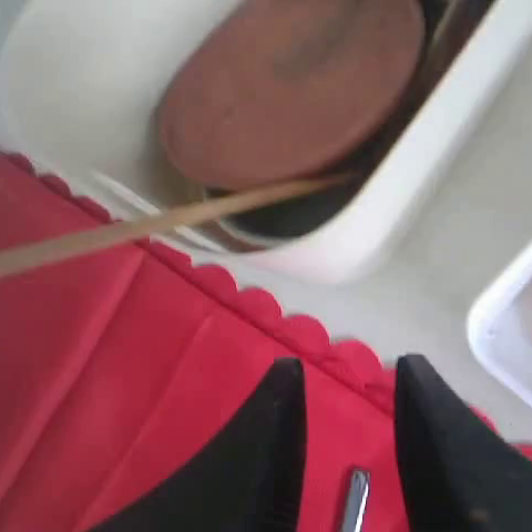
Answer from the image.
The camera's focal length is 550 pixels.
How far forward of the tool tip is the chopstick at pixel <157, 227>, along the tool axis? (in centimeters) Roughly 8.1 cm.
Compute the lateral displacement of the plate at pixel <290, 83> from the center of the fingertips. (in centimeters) Roughly 2.5 cm left for the plate at pixel <290, 83>.
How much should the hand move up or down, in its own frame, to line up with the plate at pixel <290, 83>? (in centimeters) The TCP, moving up or down in the tool frame to center on the plate at pixel <290, 83>, needs to go 5.3 cm up.
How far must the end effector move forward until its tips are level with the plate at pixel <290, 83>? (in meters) That'd be 0.186 m.
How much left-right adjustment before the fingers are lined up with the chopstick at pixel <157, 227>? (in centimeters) Maybe 6.5 cm left.
